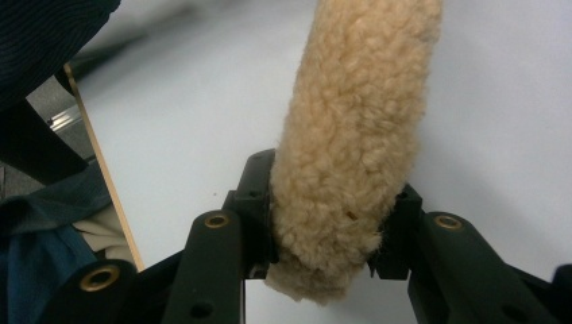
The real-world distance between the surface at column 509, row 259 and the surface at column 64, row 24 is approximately 323 millimetres.
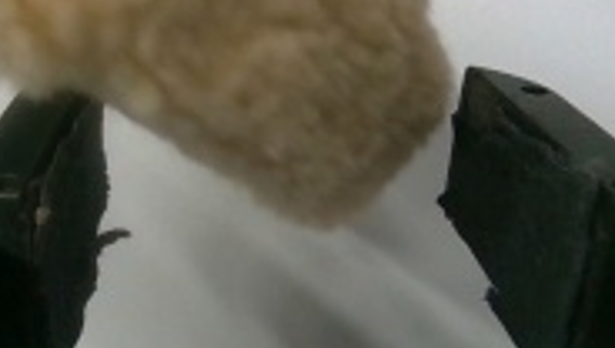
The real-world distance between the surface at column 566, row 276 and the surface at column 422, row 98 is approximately 24 millimetres.
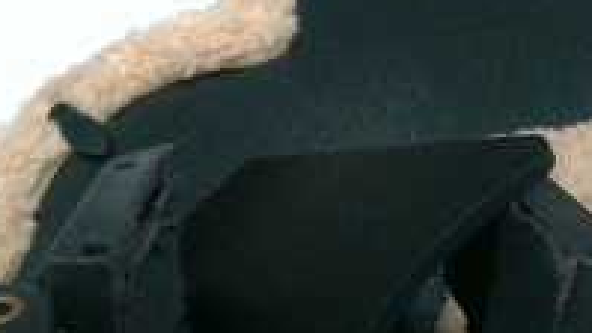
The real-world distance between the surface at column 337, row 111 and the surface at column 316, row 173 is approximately 47 millimetres.
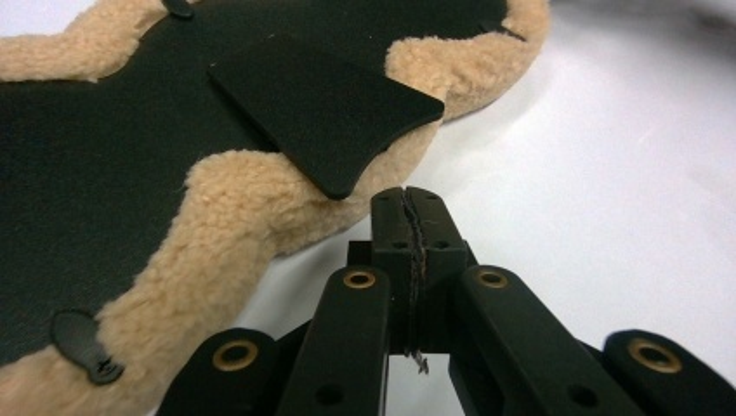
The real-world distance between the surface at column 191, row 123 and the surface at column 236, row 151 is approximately 19 millimetres.
